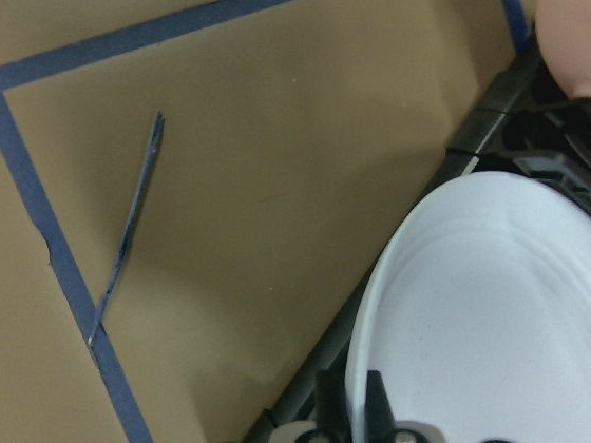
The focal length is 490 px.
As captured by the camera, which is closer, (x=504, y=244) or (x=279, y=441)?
(x=279, y=441)

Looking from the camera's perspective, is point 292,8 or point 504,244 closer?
point 504,244

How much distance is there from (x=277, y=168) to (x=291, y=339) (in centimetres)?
8.2

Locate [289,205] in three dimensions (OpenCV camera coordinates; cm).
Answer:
(-0.3, -0.8, 23.3)

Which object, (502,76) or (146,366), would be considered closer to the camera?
(146,366)

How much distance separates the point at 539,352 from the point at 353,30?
0.173 metres

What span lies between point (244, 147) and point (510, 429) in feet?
0.552

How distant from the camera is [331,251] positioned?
0.781 ft

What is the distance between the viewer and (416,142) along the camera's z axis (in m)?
0.247

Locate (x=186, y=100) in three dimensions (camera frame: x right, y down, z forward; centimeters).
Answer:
(-4.9, -5.4, 22.0)

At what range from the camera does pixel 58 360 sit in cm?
21.1

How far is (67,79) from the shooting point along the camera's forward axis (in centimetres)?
20.8

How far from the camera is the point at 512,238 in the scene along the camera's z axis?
0.678 feet

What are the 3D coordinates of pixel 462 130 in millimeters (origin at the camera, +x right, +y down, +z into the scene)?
(88, -48, 253)

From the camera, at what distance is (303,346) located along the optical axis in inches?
9.33

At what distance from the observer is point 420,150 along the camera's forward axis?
0.248 meters

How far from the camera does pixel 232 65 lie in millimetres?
224

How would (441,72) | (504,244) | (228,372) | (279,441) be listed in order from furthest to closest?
(441,72)
(228,372)
(504,244)
(279,441)

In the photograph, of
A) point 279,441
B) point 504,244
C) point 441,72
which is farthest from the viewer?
point 441,72

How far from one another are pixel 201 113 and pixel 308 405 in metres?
0.143

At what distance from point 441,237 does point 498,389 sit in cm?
7.0

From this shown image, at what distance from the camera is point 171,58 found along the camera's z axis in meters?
0.218

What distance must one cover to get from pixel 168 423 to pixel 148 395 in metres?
0.016
